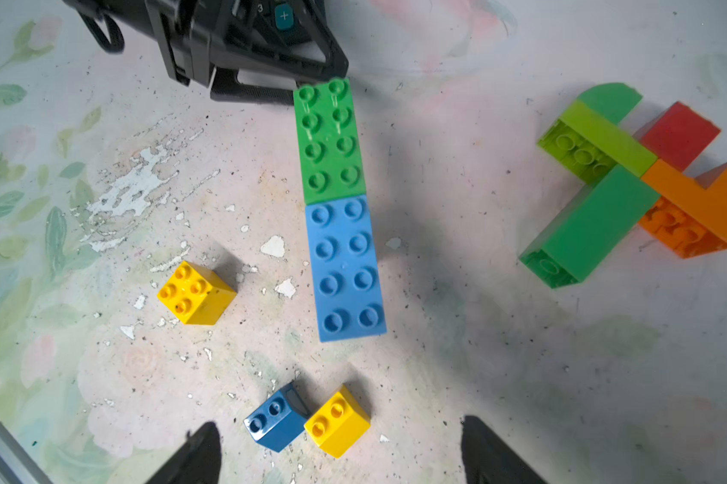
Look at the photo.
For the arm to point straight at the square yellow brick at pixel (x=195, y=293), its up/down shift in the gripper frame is 2.1 centimetres down.
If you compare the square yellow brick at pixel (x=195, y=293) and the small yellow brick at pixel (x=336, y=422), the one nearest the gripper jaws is the small yellow brick.
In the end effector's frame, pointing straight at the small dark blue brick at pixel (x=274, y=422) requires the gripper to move down.
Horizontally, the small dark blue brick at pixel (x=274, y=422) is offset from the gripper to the left.
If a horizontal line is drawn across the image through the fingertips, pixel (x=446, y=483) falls below it.
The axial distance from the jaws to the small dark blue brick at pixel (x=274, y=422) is 6.8 centimetres.
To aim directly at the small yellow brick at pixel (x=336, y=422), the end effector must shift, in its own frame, down.
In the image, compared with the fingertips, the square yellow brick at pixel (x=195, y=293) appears higher.
